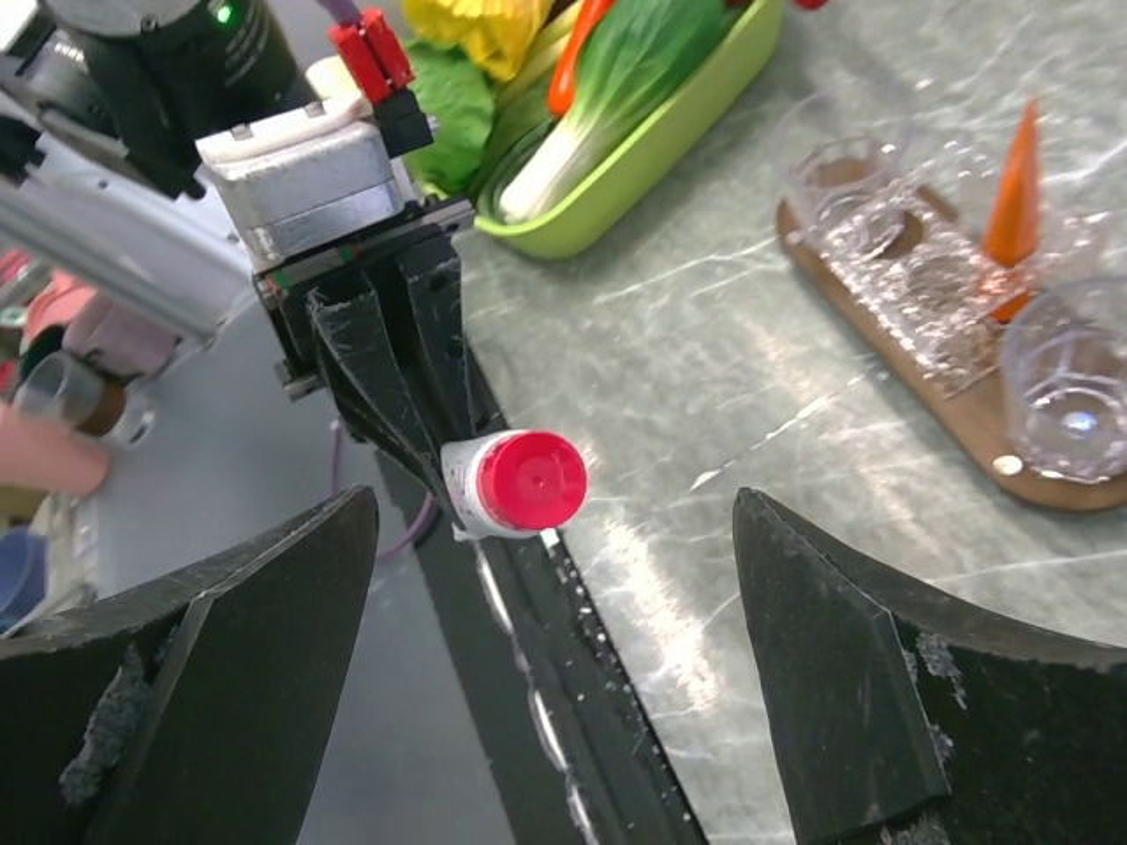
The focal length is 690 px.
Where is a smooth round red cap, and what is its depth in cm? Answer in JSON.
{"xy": [534, 474], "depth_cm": 18.6}
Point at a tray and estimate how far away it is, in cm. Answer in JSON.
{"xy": [972, 414], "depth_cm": 41.1}
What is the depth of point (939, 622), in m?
0.077
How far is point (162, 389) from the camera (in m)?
0.843
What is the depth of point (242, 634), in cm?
9.0
